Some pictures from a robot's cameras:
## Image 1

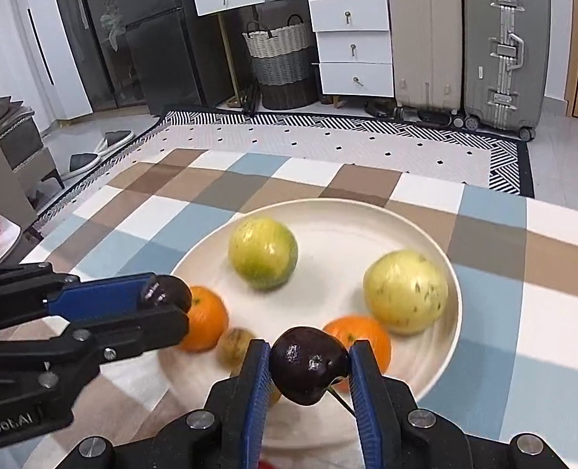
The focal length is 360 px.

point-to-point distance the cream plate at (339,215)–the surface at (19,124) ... 1.79 metres
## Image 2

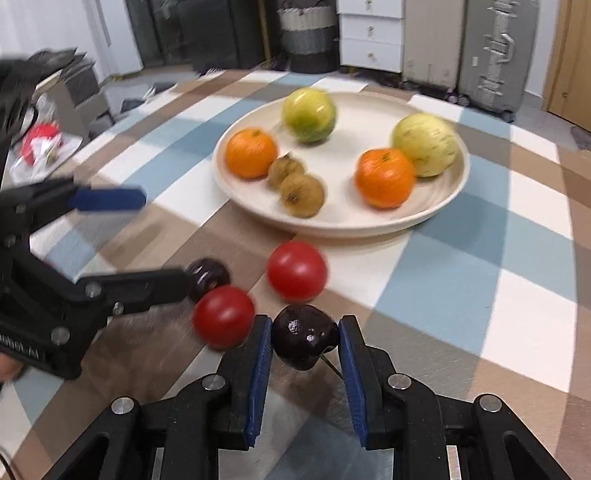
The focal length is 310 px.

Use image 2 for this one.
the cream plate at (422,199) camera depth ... 0.20 metres
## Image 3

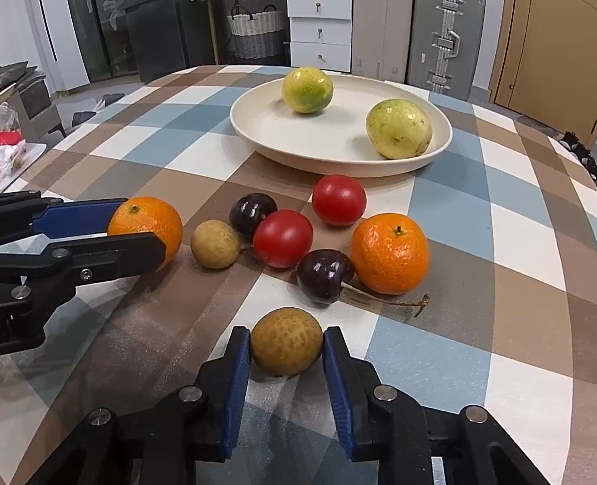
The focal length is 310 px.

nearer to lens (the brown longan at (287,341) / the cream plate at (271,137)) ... the brown longan
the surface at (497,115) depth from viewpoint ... 0.34 metres
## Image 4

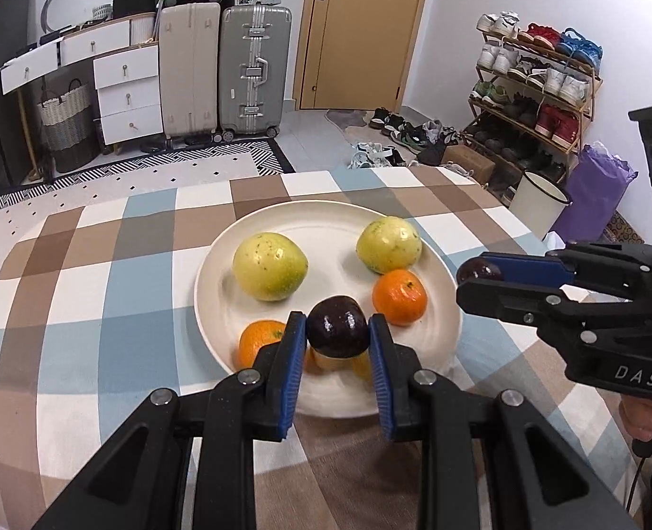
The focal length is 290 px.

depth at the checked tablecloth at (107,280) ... 0.20 metres
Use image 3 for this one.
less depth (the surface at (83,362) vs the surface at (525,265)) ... the surface at (83,362)
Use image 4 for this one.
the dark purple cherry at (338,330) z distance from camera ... 0.12 metres
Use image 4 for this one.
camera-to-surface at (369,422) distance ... 0.16 metres
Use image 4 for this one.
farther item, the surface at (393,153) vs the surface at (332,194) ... the surface at (393,153)
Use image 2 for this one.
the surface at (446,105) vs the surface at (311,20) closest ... the surface at (446,105)
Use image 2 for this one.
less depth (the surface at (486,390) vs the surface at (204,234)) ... the surface at (486,390)
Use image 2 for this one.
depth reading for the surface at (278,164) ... 0.20 metres
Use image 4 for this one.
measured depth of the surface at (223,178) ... 1.13 metres
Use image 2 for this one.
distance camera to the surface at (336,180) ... 0.23 metres
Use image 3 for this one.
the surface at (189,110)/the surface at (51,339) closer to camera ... the surface at (51,339)
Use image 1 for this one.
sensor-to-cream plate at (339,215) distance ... 0.29 metres
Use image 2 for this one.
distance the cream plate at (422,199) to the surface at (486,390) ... 0.13 metres
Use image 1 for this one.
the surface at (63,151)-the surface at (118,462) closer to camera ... the surface at (118,462)
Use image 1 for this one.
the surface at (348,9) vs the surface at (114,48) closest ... the surface at (348,9)
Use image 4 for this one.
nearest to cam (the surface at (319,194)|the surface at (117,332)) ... the surface at (117,332)
